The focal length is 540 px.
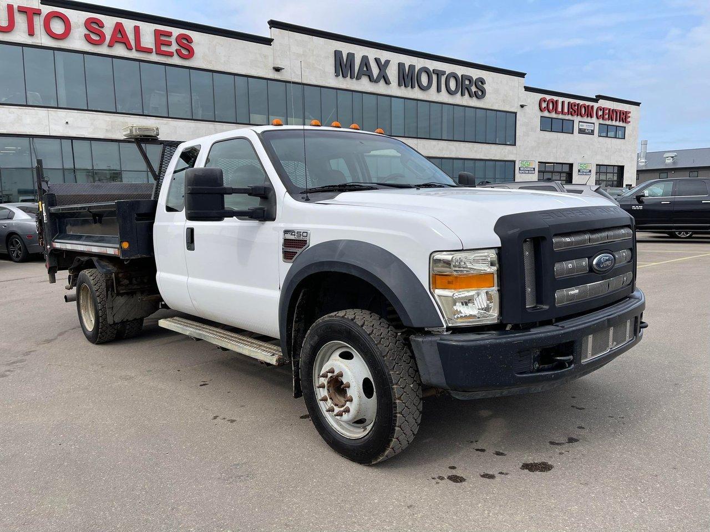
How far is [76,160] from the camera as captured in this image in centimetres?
2405

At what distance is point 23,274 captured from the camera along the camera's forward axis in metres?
11.9

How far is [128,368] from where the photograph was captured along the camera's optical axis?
5.06 m

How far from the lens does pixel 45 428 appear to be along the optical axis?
3689 mm

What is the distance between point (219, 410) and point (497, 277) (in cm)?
233

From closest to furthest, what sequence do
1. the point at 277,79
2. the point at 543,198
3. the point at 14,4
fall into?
the point at 543,198, the point at 14,4, the point at 277,79

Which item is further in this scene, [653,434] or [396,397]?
[653,434]

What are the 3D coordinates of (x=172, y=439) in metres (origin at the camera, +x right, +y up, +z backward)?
(-1.17, -1.11, -3.46)

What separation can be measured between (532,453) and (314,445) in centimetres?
130

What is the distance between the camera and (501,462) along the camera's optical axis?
307 centimetres

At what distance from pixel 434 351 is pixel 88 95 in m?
25.6

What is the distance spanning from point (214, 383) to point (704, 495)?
348cm

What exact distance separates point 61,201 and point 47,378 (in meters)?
2.76

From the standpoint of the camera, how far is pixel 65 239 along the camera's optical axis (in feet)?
20.9

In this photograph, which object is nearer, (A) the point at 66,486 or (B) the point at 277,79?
(A) the point at 66,486

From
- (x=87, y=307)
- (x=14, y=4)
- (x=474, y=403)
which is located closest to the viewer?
(x=474, y=403)

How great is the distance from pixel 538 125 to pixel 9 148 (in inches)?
1383

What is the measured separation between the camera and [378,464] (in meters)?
3.06

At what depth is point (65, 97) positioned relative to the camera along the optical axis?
23375 millimetres

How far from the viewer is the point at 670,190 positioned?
53.1 feet

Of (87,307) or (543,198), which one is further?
(87,307)

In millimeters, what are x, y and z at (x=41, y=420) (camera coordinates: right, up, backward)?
(-2218, -1098, -3828)

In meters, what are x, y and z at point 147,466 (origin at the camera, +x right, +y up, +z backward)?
(-1.19, -1.16, -3.11)
